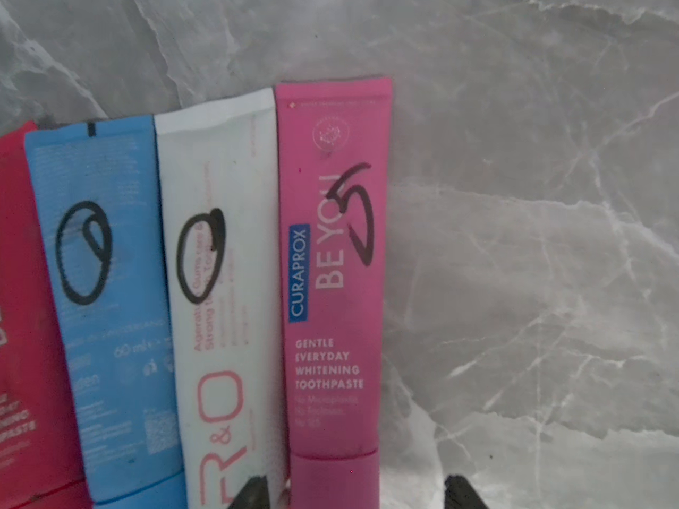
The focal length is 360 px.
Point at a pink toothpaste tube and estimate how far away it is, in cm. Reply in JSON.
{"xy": [332, 117], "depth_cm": 13.3}
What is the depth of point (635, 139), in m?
0.141
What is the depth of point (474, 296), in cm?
13.6
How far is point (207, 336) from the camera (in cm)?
11.2
